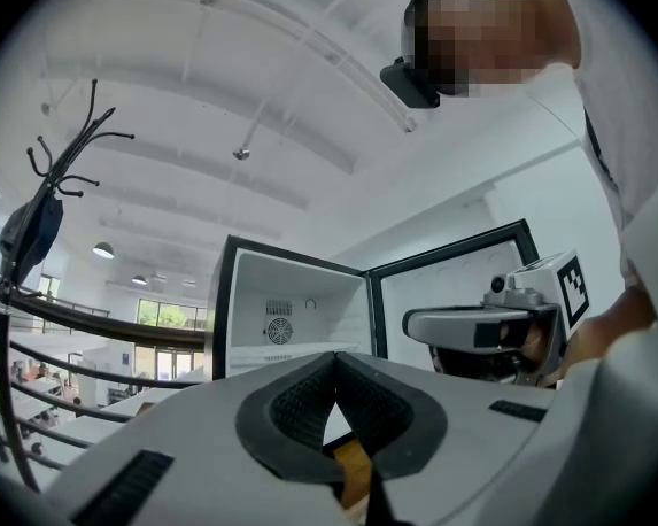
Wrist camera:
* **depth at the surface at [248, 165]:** 3.1 m
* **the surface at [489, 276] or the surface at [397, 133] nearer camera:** the surface at [489, 276]
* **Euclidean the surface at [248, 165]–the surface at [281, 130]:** 1.0 m
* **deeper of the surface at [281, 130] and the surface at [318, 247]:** the surface at [318, 247]
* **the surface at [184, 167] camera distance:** 2.7 m
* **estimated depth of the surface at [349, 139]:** 2.9 m
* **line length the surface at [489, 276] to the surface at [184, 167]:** 4.6 m
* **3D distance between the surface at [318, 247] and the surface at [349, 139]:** 2.3 m
